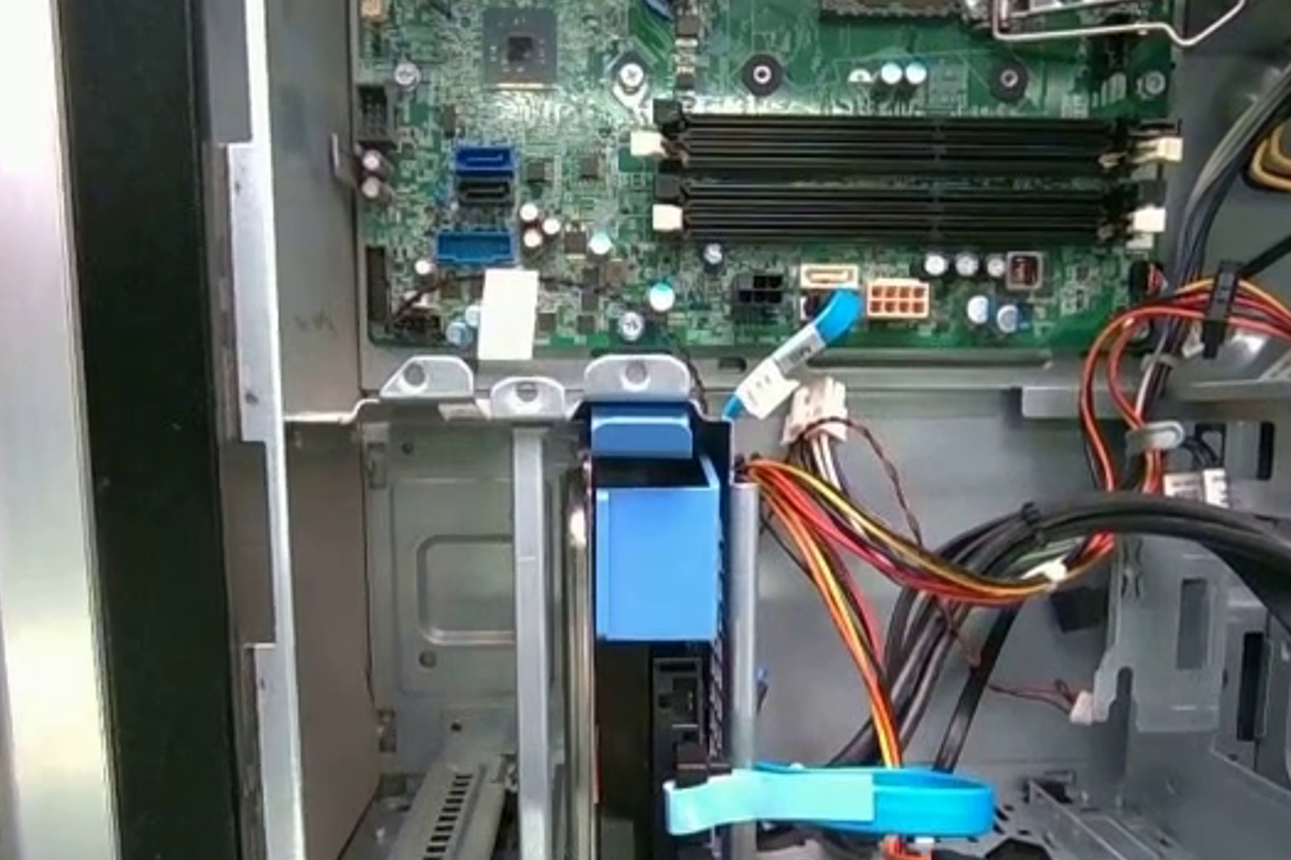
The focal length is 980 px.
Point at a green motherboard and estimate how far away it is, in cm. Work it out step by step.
Position in the image: (516, 57)
Endpoints: (358, 145), (1068, 145)
Size in the image = 1068 - 358 = 710 px
Physical size ≈ 21.0 cm
Distance from the camera = focal length · physical size / size in the image = 980 · 21.0 / 710 = 29.0 cm
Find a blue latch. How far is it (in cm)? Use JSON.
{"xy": [870, 799], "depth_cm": 16.2}
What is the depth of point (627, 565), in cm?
16.5
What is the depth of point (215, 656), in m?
0.149
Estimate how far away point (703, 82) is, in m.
0.290
